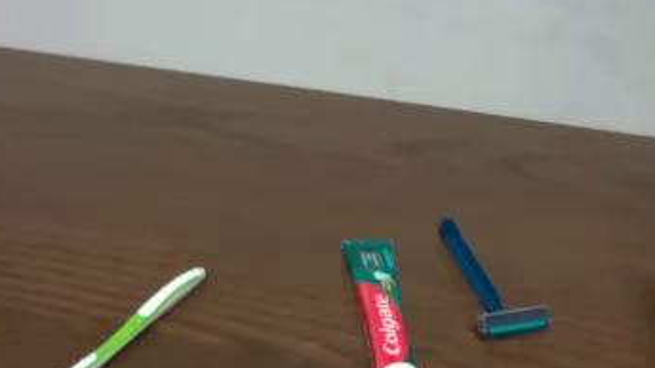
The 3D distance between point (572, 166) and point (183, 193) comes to 32.3 centimetres.
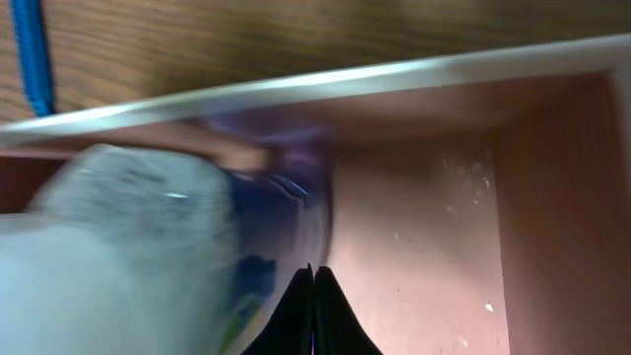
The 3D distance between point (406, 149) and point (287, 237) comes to 7.0 centimetres.
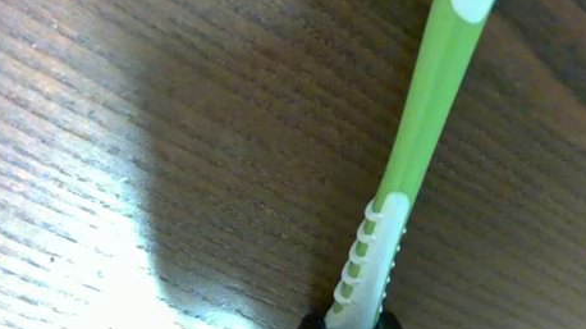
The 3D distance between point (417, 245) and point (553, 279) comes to 3.6 centimetres.
